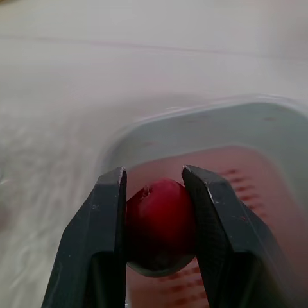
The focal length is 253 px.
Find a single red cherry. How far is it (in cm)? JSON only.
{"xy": [159, 221], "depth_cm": 7.7}
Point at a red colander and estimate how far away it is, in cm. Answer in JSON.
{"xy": [251, 186], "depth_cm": 20.1}
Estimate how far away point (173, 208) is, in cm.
7.9
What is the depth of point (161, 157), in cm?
22.2
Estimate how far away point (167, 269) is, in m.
0.079
